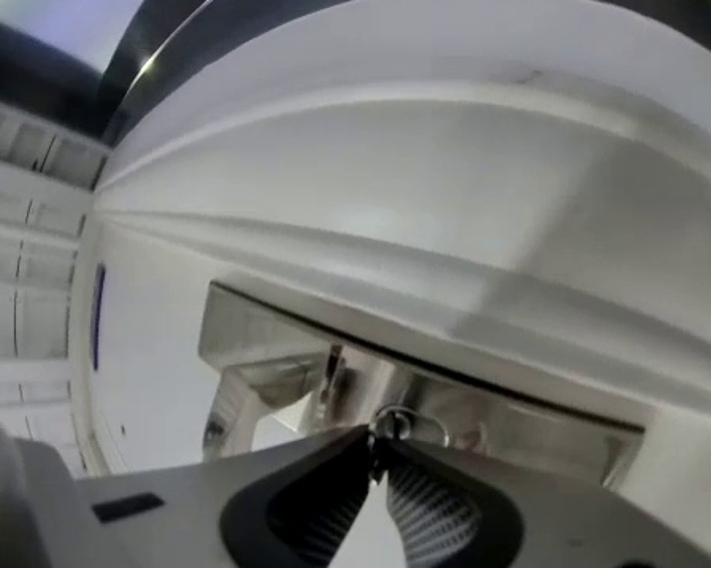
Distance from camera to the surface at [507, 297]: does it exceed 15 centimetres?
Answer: no
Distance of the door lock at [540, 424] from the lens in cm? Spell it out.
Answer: eight centimetres
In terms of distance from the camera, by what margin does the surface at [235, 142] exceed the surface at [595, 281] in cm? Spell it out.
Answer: eight centimetres
